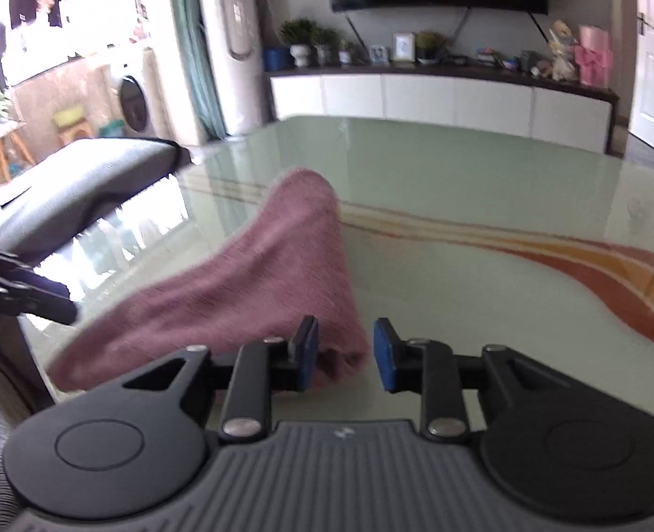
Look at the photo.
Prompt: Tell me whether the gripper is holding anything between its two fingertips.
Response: No, nothing is between them.

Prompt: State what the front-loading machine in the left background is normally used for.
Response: Washing clothes

Prompt: How far is point [265, 82] located from the grey chair at [88, 187]? No need to be exact.
Response: 1656 millimeters

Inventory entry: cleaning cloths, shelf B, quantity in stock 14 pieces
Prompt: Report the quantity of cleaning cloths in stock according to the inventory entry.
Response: 14 pieces

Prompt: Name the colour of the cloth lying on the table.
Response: The cloth is a dusty pink.

Prompt: Can you tell me which is farther away, point [164, 461] or the grey chair at [88, 187]?
Response: the grey chair at [88, 187]

Prompt: what is the distance from camera to point [543, 102] minus the distance to point [460, 175]
No need to be exact.
Response: 766 millimeters

